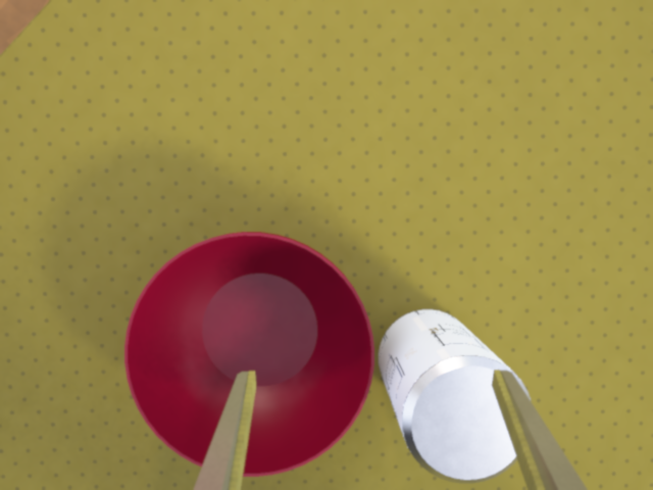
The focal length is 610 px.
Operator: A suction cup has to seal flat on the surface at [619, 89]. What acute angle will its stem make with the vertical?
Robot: about 0°
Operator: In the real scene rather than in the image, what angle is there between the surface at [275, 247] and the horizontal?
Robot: about 61°
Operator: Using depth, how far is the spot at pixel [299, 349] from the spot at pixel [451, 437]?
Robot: about 13.8 cm
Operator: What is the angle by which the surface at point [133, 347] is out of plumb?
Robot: about 4°
